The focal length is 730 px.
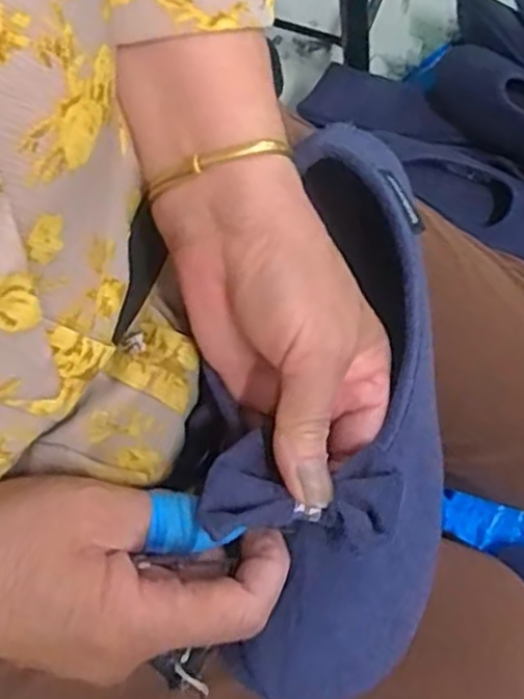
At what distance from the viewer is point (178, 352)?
1.034 ft

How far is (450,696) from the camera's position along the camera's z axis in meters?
0.307

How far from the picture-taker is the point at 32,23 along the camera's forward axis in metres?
0.179

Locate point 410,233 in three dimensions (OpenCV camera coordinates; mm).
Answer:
(61, -48, 296)

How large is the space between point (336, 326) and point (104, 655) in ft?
0.437

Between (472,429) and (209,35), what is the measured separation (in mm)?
224

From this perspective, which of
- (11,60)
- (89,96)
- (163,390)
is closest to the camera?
(11,60)

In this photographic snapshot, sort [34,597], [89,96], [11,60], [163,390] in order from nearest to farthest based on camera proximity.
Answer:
1. [11,60]
2. [89,96]
3. [34,597]
4. [163,390]

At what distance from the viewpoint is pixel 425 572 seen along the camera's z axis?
302 mm

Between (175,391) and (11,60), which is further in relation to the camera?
(175,391)

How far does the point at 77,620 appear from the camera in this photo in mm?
249

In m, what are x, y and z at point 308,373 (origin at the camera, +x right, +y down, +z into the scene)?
(0.017, 0.008, 0.267)

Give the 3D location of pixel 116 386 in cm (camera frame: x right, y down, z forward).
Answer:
(-5.7, 1.5, 31.0)

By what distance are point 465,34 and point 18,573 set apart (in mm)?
762

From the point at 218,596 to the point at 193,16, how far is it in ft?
0.669

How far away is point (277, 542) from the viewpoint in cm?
28.2

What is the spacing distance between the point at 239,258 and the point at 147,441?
9.9 cm

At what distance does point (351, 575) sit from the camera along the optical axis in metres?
0.280

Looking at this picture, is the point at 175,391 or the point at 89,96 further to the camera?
the point at 175,391

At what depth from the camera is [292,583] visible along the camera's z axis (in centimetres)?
28.0

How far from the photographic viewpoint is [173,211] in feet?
0.933

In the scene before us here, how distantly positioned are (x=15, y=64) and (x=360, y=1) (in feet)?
2.172
